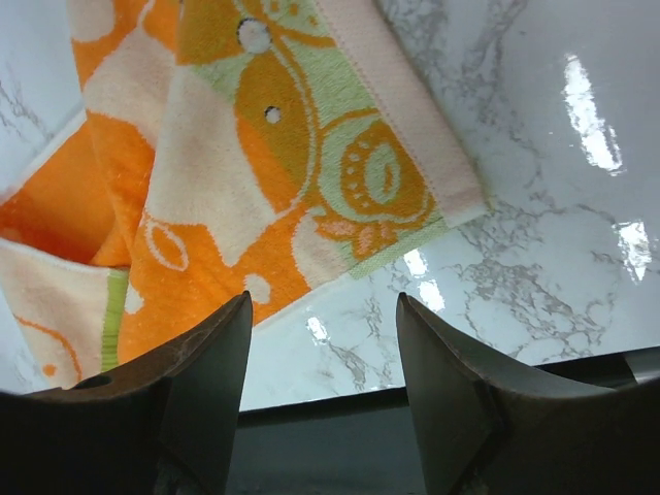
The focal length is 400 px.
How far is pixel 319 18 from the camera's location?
16.9cm

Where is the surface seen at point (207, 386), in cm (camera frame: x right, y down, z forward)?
(-2.9, 3.3, 9.6)

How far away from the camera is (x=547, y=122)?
0.152 metres

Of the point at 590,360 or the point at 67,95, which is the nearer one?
the point at 590,360

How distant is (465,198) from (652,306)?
8.6 centimetres

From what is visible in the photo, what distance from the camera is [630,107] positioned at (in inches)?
5.56

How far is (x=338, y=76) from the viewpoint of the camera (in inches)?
6.93

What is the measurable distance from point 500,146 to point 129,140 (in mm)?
183

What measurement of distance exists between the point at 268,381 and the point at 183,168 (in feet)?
0.485

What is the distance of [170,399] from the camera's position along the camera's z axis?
0.074 m

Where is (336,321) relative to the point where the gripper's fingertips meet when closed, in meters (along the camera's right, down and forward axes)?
(0.007, 0.020, 0.078)

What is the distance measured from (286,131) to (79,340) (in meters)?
0.226

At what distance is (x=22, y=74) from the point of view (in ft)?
0.823

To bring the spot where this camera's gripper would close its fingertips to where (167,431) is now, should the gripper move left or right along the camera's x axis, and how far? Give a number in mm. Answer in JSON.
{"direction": "left", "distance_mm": 27}

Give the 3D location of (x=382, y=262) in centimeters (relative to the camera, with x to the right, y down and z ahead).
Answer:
(2.7, 0.7, 20.2)

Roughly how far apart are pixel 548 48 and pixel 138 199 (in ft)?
0.684

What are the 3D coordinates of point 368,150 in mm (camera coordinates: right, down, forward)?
(18, -44, 182)

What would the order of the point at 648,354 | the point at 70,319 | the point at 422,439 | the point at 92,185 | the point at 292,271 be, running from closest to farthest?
the point at 422,439 → the point at 648,354 → the point at 292,271 → the point at 92,185 → the point at 70,319

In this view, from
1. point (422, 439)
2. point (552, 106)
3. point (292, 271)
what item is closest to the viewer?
point (422, 439)

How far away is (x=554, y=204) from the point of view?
0.532 feet

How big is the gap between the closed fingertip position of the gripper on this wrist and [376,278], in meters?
0.064

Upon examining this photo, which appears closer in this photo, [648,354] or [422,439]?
[422,439]

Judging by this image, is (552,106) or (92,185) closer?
(552,106)

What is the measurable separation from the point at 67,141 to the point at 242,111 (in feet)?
0.448

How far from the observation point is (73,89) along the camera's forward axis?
238 millimetres

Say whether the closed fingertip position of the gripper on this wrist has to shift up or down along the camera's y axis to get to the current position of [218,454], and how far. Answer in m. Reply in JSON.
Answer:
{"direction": "down", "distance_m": 0.033}

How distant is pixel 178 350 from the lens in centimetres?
9.3
